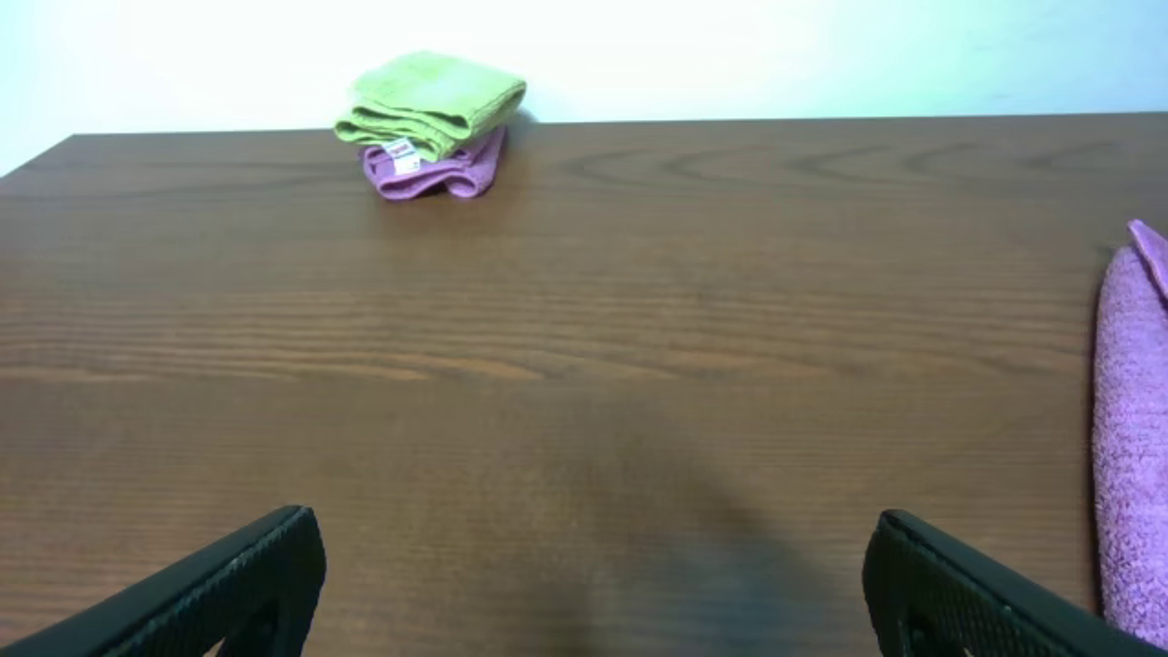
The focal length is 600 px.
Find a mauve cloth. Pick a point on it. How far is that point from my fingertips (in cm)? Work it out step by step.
Where the fingertips would meet: pixel (583, 539), depth ≈ 9.5 cm
Mauve cloth: pixel (464, 172), depth ≈ 46.2 cm
Forward = object depth − fingertip depth = 46.2 − 9.5 = 36.7 cm
Right of the fingertips ≈ -9.7 cm
Down from the fingertips ≈ -15.6 cm
Distance = √(forward² + right² + down²) = √(36.7² + (-9.7)² + (-15.6)²) = 41.0 cm
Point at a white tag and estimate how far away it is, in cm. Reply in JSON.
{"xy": [398, 148], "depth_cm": 45.8}
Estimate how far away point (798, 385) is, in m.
0.315
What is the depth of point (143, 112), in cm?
60.4
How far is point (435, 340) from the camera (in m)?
0.350
